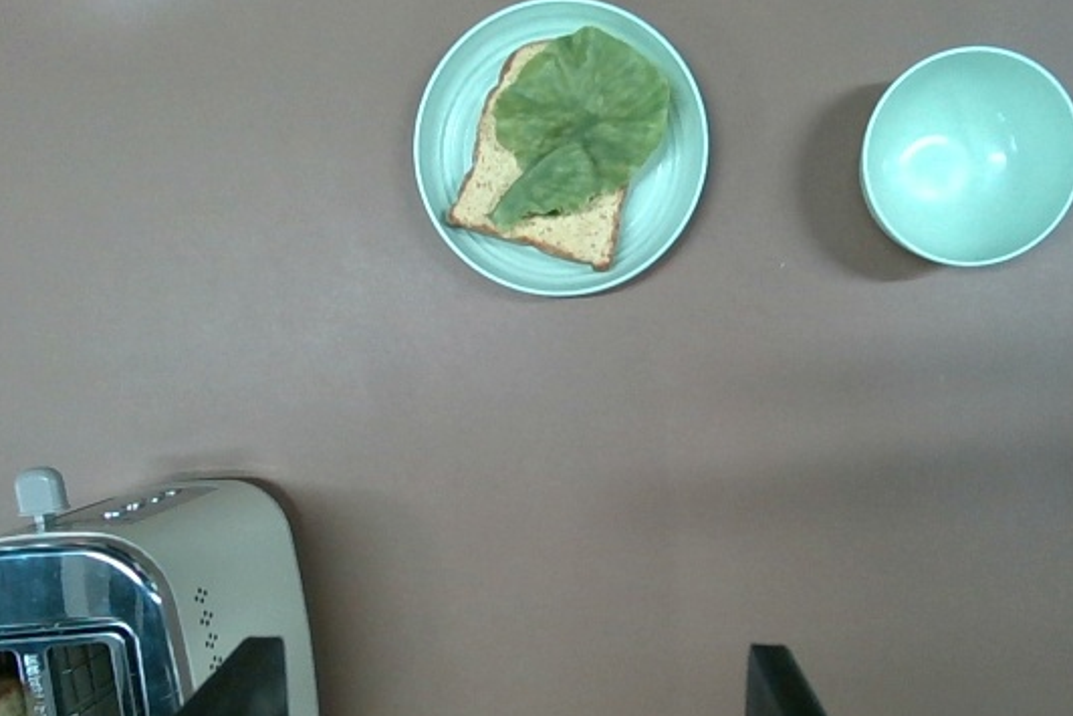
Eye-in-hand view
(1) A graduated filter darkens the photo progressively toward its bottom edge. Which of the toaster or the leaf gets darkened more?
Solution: The toaster
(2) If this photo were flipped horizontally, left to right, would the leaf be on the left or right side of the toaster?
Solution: Left
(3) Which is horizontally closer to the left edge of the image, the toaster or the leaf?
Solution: The toaster
